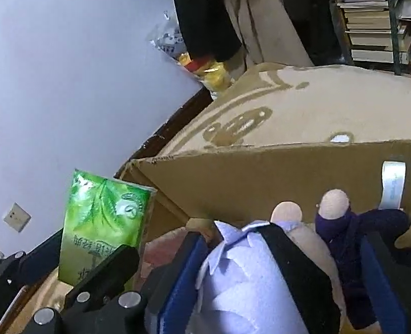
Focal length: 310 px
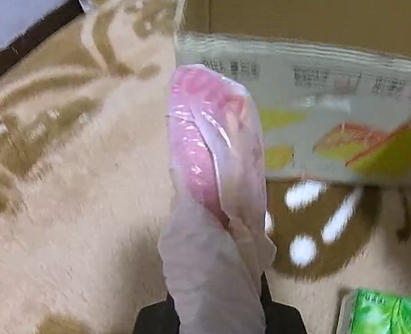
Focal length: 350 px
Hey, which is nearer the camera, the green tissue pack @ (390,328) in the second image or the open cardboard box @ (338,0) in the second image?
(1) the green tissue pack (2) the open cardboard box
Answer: (1)
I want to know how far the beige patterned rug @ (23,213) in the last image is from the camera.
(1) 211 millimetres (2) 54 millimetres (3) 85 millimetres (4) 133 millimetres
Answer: (1)
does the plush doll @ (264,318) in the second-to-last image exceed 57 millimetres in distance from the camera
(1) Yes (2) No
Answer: (1)
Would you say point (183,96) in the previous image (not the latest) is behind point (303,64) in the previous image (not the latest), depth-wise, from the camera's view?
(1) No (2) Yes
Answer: (2)
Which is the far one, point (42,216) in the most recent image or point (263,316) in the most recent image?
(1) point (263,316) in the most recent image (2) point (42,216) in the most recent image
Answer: (2)
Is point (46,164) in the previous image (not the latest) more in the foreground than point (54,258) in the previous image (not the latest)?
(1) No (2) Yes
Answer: (1)
